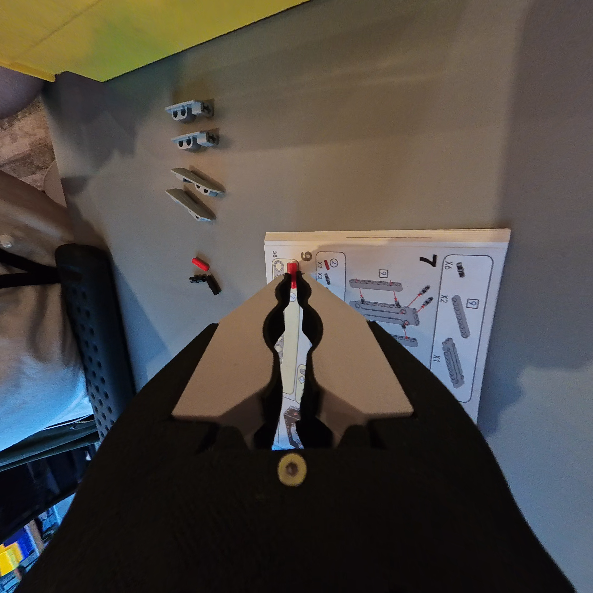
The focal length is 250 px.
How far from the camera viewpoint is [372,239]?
5.10 inches

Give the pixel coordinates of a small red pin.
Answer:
(291, 270)

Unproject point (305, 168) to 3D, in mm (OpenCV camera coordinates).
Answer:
(5, -72, 140)

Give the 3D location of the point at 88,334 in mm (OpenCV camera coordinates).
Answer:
(-245, 44, 293)

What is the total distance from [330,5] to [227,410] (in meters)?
0.176

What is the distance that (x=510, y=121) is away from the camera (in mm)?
95

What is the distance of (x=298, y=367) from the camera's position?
6.51 inches

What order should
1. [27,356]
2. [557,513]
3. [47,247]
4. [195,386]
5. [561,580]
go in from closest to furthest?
[561,580], [195,386], [557,513], [27,356], [47,247]

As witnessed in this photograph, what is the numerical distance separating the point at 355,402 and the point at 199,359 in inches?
1.96

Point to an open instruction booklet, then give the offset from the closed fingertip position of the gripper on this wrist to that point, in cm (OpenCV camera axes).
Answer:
[449, 321], offset (7.5, 2.5, -3.4)

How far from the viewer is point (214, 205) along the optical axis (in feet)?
0.588

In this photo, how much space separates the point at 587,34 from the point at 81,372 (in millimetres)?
482

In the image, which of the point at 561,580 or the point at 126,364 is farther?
the point at 126,364

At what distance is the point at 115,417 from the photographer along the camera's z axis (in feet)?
1.019

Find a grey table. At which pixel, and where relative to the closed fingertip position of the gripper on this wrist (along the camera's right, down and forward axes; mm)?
(369,134), offset (37, -65, -33)

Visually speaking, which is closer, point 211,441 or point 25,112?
point 211,441

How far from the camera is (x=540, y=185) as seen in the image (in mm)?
95

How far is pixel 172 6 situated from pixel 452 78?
0.135 m

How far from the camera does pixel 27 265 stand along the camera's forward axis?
0.286 meters

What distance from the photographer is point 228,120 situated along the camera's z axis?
0.157 m
